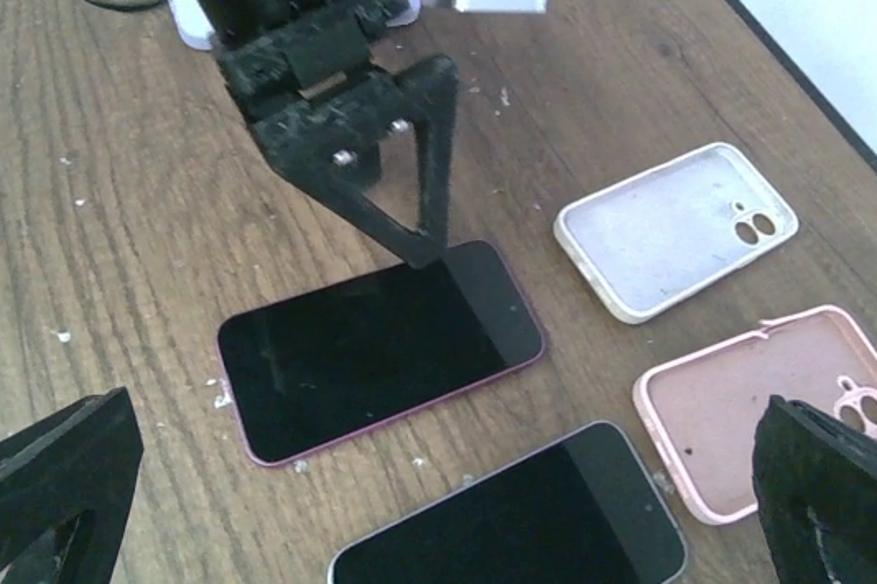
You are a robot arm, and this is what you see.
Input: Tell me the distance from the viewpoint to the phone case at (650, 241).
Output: The distance from the camera to the phone case at (650, 241) comes out to 0.372 meters.
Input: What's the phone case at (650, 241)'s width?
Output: The phone case at (650, 241) is approximately 0.076 meters in width.
